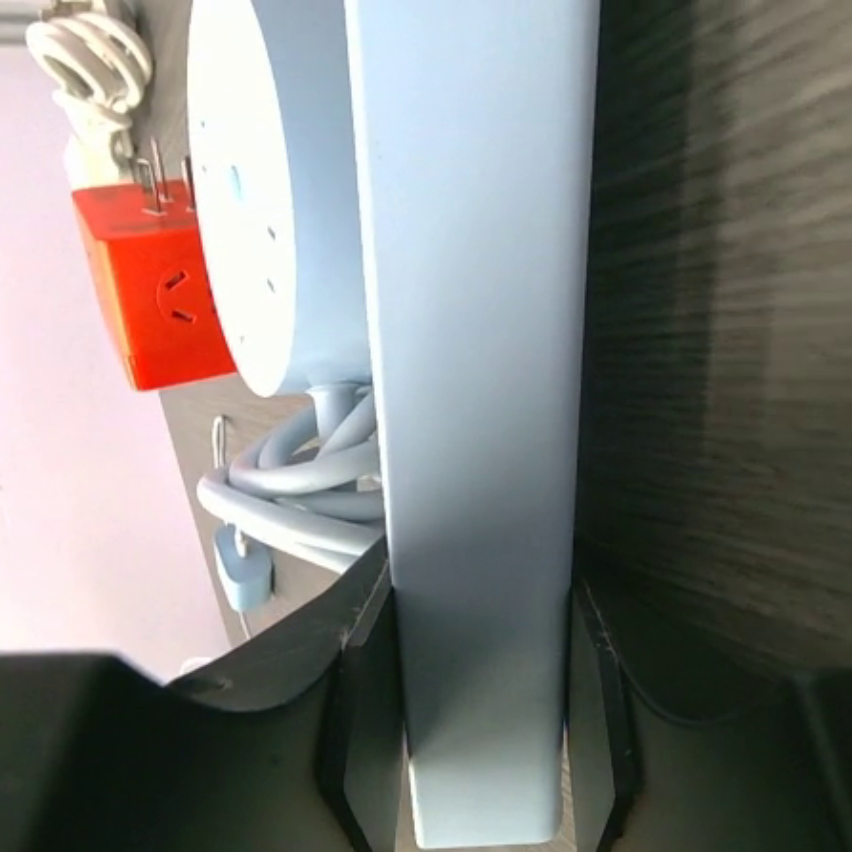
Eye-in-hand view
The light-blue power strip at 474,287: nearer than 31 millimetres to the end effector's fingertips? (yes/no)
No

